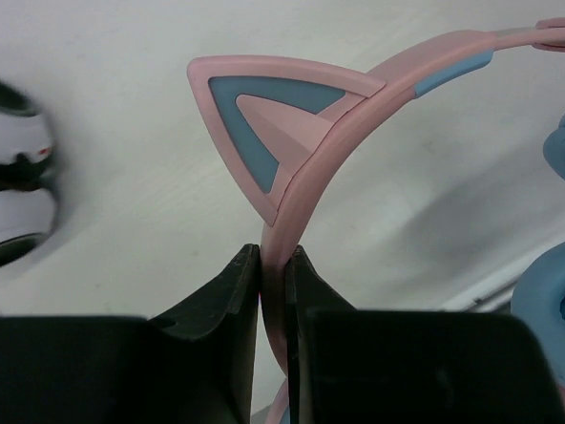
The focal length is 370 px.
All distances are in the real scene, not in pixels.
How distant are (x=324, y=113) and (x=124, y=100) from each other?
0.26 m

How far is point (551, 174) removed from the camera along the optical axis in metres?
0.28

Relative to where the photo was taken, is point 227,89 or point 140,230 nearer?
point 227,89

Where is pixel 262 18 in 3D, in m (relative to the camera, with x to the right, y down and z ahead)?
(-0.015, -0.152, 0.291)

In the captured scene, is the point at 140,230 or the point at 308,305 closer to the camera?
the point at 308,305

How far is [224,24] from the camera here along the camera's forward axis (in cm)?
29.4

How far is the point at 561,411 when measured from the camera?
2.9 centimetres

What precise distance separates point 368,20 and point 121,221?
0.851 ft

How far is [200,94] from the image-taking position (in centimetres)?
10.6

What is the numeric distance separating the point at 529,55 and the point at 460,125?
7.0 cm

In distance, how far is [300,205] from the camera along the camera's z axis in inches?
4.73

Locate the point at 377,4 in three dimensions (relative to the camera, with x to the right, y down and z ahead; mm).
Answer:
(73, -159, 281)

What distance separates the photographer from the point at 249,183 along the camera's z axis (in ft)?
0.39

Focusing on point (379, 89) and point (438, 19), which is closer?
point (379, 89)

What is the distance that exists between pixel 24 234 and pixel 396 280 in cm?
27.9

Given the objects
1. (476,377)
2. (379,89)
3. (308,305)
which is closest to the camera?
(476,377)

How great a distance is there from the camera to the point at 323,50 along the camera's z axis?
28.9cm

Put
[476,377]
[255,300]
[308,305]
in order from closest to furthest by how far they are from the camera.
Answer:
[476,377] → [308,305] → [255,300]

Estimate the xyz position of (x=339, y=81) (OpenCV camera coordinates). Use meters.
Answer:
(0.016, -0.036, 0.104)

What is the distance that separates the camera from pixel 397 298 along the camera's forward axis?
1.003ft

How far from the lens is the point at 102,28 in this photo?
0.30m

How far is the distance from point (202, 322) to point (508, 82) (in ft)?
0.99

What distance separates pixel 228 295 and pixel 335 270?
22.4 centimetres
